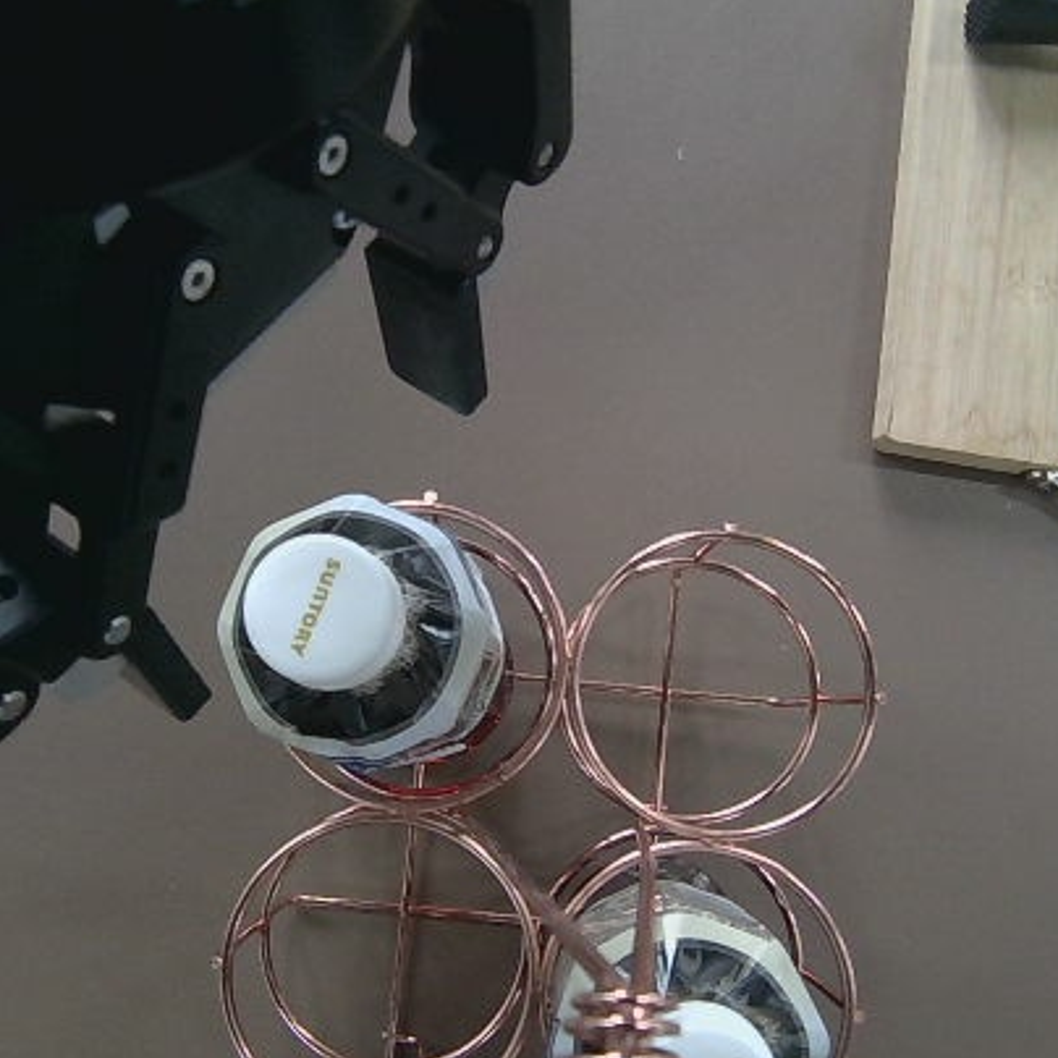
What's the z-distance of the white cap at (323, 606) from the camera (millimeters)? 253 mm
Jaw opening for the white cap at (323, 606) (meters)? 0.034 m
